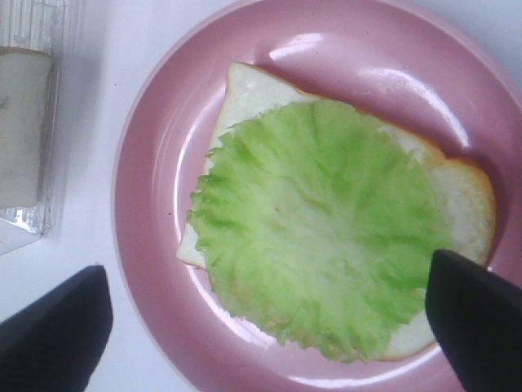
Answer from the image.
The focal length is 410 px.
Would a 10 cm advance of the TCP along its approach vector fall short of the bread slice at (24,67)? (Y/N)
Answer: Y
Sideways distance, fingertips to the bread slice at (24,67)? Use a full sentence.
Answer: The arm's lateral step to align the jaws with the bread slice at (24,67) is 144 mm to the left.
